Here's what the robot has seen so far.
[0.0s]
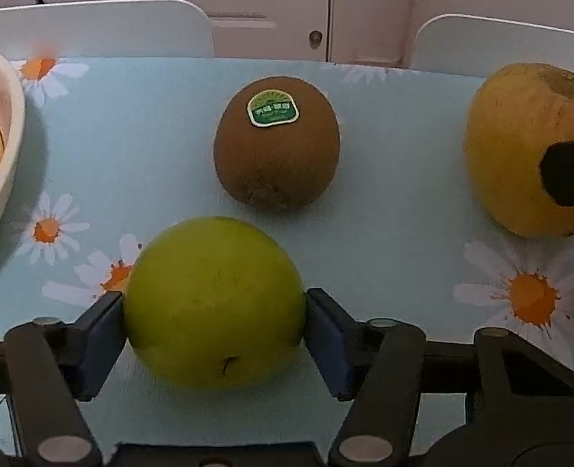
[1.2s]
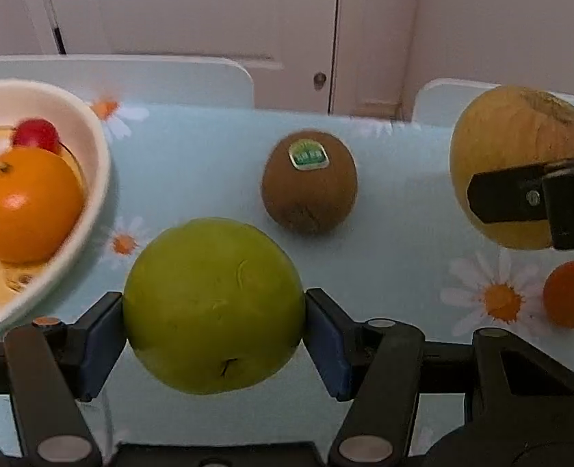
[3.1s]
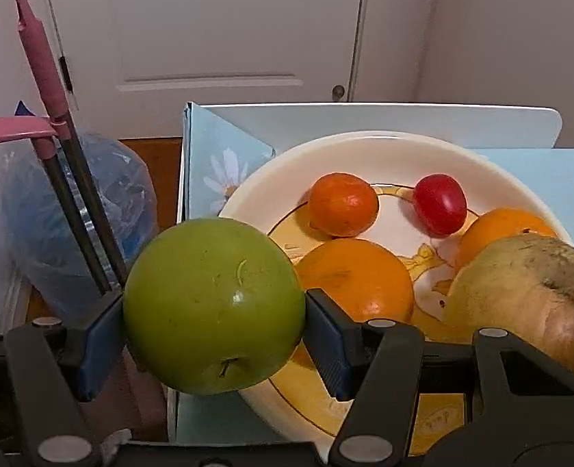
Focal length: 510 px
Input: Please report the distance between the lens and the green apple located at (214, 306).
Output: 12.6 centimeters
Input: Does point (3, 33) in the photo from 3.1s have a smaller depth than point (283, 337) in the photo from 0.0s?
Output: nope
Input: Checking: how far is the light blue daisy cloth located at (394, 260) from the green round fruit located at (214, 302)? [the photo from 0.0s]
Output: 9.3 centimeters
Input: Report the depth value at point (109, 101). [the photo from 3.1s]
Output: 131.0 centimeters
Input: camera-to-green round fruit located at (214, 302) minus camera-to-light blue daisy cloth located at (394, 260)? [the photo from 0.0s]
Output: -7.1 centimeters
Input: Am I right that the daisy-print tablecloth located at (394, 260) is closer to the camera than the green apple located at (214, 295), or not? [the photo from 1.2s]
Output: nope
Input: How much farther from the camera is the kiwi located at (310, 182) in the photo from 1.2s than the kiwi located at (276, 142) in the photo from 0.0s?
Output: 6.6 centimeters
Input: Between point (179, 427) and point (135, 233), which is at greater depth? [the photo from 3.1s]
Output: point (135, 233)
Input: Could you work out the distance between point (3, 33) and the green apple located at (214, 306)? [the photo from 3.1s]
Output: 111.4 centimeters
